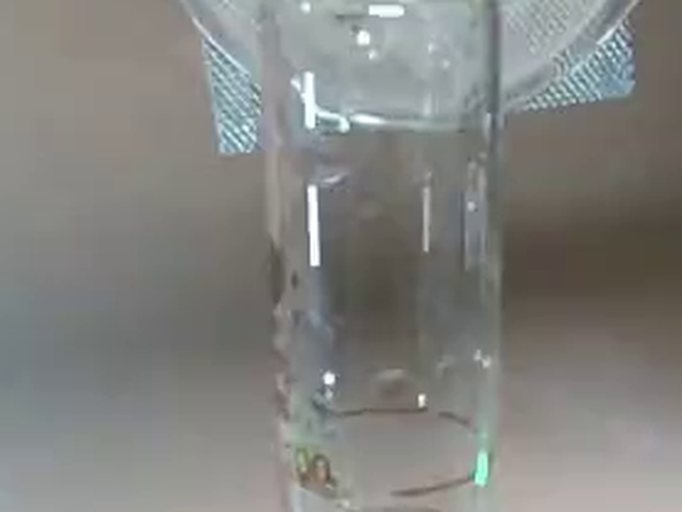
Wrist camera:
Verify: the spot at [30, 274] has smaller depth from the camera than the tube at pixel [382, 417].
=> no
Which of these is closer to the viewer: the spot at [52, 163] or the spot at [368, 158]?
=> the spot at [368, 158]
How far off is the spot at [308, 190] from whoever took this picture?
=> 12.2 cm
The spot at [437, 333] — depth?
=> 12.4 cm
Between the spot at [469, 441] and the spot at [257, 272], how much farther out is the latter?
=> 31.6 cm
